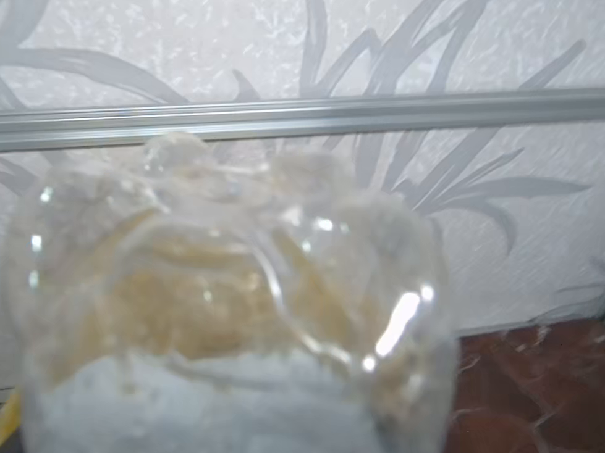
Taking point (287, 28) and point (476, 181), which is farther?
point (476, 181)

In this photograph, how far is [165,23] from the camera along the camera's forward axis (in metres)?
0.382

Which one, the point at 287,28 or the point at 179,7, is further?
the point at 287,28

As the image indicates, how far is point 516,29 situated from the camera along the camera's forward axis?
530mm

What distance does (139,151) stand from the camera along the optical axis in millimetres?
441

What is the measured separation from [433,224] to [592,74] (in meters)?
0.255

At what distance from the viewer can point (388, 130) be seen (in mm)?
546

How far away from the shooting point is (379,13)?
45.9 cm

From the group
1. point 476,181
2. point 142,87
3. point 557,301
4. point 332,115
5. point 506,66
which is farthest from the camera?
point 557,301

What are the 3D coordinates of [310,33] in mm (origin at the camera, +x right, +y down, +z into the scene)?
(6, -194, 443)

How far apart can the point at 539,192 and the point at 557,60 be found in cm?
19.1

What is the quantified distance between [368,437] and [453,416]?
0.670m

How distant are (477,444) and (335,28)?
53.5cm

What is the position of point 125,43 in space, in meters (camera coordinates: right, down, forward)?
(-0.177, -0.172, 0.377)

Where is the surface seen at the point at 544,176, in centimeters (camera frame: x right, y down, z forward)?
(33.2, -7.1, 68.2)

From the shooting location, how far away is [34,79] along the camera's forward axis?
1.185 feet

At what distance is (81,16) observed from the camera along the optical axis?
13.78 inches

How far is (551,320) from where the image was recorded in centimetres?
85.2

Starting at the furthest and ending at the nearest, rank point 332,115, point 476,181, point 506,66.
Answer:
point 476,181, point 506,66, point 332,115

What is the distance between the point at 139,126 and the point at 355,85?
0.252m

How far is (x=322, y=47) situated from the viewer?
45.7cm

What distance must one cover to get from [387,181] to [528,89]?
19.7cm

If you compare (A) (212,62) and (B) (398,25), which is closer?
(A) (212,62)
